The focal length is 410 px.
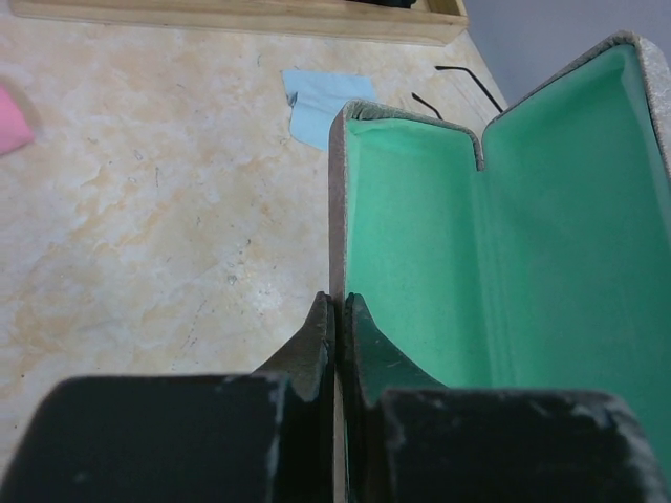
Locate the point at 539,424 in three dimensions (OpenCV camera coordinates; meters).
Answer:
(0.015, 0.013, 0.032)

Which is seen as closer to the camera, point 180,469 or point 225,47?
point 180,469

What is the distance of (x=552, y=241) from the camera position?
152 mm

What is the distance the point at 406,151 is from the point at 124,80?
1.114 ft

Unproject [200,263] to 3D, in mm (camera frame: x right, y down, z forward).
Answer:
(-134, 11, 391)

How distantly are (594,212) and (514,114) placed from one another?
2.15 inches

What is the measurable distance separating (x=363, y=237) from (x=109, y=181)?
0.983 ft

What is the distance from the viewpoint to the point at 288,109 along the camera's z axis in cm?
47.9

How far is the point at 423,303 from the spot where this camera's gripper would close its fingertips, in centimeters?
3.8

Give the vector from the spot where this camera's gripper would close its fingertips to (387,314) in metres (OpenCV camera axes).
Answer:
(0.017, 0.006, 0.013)

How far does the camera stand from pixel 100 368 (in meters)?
0.333

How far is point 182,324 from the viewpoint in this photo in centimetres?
37.3

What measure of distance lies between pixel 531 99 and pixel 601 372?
0.339 feet

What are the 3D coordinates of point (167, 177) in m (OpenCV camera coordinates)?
(-0.167, -0.072, 0.391)

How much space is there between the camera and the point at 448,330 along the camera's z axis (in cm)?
16.9

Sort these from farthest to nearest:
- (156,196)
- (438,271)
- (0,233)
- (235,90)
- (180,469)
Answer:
(235,90), (156,196), (0,233), (438,271), (180,469)

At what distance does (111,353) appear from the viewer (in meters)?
0.339

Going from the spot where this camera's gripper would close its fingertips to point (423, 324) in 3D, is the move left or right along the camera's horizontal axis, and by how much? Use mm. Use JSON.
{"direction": "right", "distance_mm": 32}

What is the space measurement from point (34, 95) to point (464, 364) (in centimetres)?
40.3

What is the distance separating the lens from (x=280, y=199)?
1.476 feet

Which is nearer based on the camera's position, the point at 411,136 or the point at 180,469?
the point at 180,469

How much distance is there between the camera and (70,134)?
1.163ft

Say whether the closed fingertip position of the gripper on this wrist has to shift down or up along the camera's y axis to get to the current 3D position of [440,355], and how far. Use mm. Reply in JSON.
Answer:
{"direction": "down", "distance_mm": 23}

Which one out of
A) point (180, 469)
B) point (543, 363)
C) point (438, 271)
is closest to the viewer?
point (180, 469)

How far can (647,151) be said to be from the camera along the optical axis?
12.0 centimetres

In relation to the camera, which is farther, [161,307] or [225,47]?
[225,47]

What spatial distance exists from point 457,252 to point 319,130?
359 millimetres
